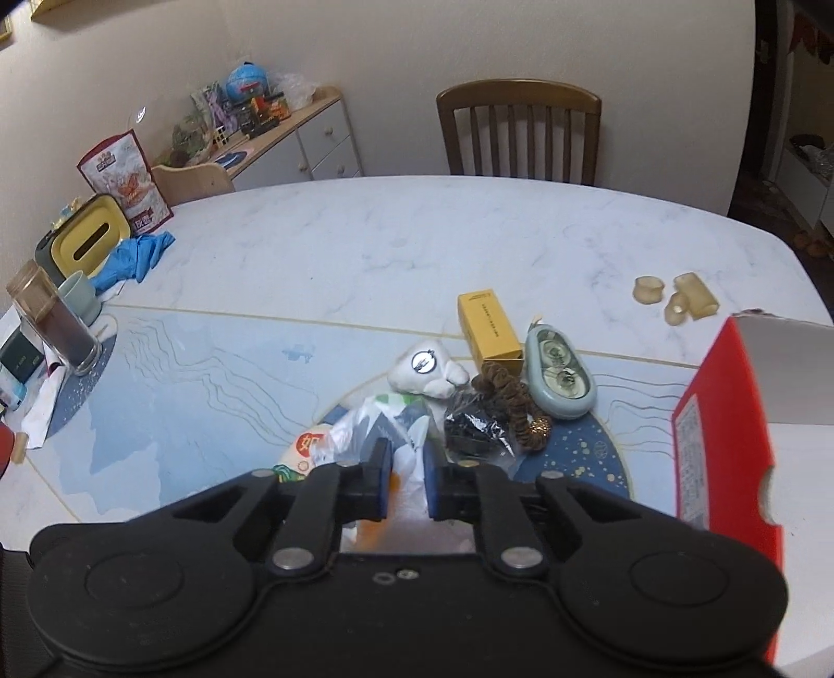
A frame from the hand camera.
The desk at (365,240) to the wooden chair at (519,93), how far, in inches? Around 30.5 in
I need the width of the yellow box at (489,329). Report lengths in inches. Around 1.4 in
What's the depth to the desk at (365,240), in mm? Around 458 mm
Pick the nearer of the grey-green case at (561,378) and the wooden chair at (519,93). The grey-green case
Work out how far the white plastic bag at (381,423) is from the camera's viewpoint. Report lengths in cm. Around 15.1 cm
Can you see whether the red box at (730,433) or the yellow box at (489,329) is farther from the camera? The yellow box
